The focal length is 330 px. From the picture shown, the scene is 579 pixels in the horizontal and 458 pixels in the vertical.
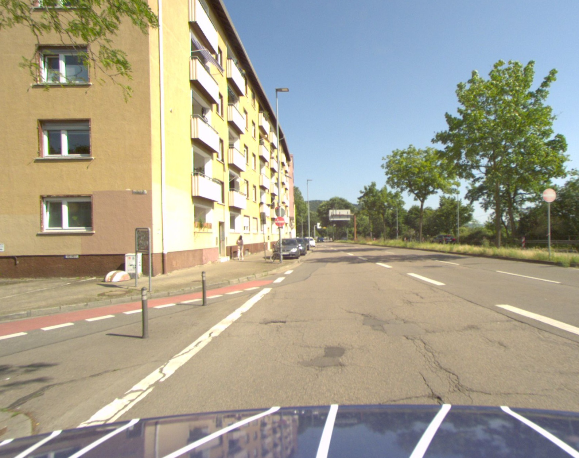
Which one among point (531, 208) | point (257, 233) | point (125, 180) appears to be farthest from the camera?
point (531, 208)

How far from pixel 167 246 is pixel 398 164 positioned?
26.1 meters

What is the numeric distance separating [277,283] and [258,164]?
20496 millimetres

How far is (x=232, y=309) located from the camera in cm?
815

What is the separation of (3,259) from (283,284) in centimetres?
1056

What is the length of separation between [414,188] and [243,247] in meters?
22.1

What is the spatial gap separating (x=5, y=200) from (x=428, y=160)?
101ft

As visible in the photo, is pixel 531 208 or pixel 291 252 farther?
pixel 531 208

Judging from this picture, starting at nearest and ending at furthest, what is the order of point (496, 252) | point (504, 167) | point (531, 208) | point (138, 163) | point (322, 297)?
point (322, 297) → point (138, 163) → point (496, 252) → point (504, 167) → point (531, 208)

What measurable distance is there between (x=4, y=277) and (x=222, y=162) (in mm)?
11617

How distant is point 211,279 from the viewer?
44.0 feet

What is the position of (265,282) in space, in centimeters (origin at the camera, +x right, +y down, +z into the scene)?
(-78, 205, 1288)

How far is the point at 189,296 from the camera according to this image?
10.7 metres

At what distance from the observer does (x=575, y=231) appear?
28.8m

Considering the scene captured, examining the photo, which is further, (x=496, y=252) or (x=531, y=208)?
(x=531, y=208)

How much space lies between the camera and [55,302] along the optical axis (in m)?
9.78

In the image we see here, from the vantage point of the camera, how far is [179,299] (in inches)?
409

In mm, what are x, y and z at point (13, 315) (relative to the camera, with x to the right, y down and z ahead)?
(-6213, 2013, 8553)

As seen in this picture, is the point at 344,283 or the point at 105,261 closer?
the point at 344,283

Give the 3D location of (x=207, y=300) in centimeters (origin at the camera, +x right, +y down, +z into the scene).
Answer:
(-218, 201, 960)

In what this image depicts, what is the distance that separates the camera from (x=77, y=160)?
44.5ft

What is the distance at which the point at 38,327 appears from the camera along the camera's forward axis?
7.57 m

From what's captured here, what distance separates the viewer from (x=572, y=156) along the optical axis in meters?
15.0
